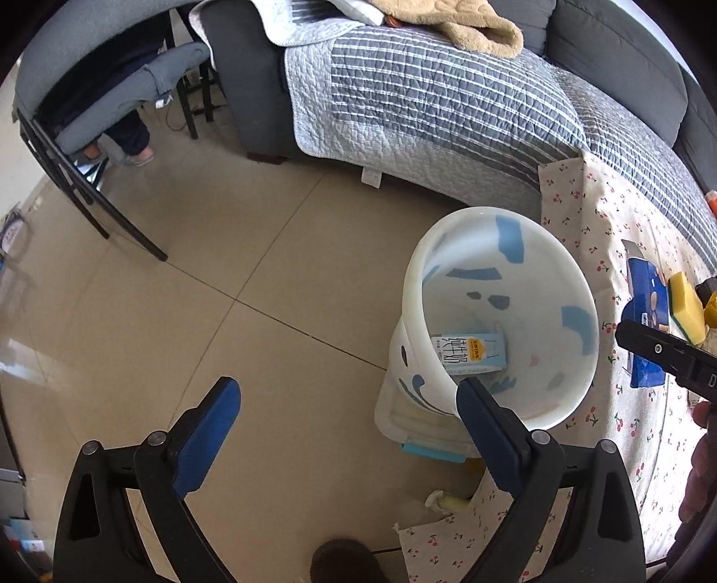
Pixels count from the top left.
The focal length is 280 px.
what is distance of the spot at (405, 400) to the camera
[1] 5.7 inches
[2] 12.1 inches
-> 2
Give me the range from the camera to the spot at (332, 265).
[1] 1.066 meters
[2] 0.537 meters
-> 2
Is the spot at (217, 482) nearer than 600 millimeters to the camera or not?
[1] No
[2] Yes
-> 2
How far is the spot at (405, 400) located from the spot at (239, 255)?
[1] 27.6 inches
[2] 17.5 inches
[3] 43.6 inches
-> 2
